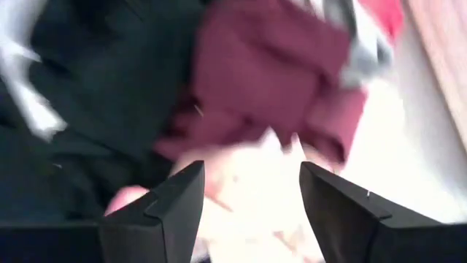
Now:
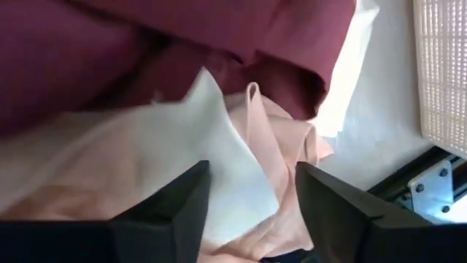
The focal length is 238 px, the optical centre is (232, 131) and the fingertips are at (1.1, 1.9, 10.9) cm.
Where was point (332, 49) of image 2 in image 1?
[351, 122]
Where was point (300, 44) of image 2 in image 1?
[330, 117]
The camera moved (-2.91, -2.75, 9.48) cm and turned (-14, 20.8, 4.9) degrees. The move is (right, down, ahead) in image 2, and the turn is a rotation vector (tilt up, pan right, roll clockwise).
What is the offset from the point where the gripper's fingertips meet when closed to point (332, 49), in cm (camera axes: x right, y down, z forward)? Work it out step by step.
Same point in image 1: (351, 122)
Lens distortion: small
With the camera's turn undone = (351, 122) rotated by (14, -20.8, -4.9) degrees = (255, 59)
Parallax in x = 255 − 332 = -77 px
Pixels from centre = 255 − 232 = 23 px
Depth = (focal length × move right − pixels from centre × move ahead) / parallax = (238 × (-2.91) − 23 × 9.48) / (-77) = (-692.58 − 218.04) / (-77) = -910.62 / (-77) = 11.8 cm
Right of the camera = (x − centre x) × depth / focal length = (332 − 232) × 11.8 / 238 = 5.0 cm
Down from the camera = (y − centre y) × depth / focal length = (49 − 131) × 11.8 / 238 = -4.1 cm
Offset = (right, down, depth) − fingertips = (5.0, -4.1, 11.8) − (1.1, 1.9, 10.9) = (3.9, -6.0, 0.9) cm
If I closed now, would that point be between the fingertips? no
